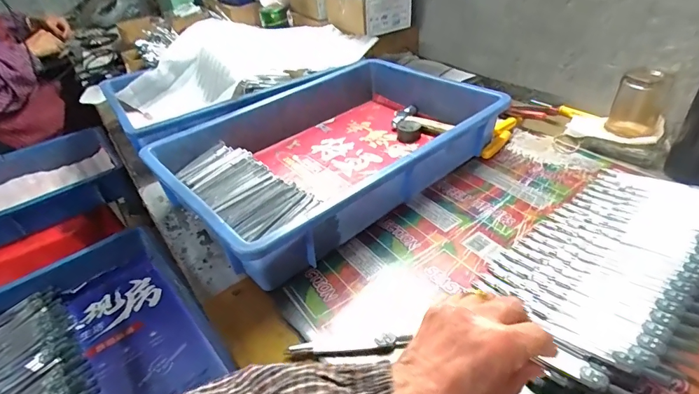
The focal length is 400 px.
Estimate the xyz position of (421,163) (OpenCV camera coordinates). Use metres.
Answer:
(0.085, -0.039, 0.469)

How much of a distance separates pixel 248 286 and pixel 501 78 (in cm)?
60.4

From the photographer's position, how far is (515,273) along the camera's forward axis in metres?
0.39

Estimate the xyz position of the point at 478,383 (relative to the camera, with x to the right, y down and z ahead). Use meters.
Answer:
(0.074, 0.106, 0.226)

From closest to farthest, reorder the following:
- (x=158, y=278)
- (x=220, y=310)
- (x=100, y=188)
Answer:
(x=220, y=310) → (x=158, y=278) → (x=100, y=188)

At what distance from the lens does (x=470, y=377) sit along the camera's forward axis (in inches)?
8.93

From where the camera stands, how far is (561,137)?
603 mm

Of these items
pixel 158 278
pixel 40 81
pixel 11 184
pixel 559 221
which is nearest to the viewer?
pixel 559 221

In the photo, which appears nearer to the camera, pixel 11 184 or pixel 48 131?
pixel 11 184

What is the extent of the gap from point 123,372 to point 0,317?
20.7cm

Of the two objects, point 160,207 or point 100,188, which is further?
point 100,188

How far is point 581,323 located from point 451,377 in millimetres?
161

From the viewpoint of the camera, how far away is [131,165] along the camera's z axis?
647mm

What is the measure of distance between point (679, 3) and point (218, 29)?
0.77 m

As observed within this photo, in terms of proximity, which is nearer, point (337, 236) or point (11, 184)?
point (337, 236)

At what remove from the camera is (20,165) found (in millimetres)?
895

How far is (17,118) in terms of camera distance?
1.05 m

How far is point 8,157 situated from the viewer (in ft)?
2.85

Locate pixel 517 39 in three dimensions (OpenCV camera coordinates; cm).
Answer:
(28.7, -26.9, 67.9)

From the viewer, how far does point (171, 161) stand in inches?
21.04

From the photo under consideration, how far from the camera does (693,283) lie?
1.103 feet

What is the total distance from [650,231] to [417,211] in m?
0.24

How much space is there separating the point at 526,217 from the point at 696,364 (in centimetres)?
20.0
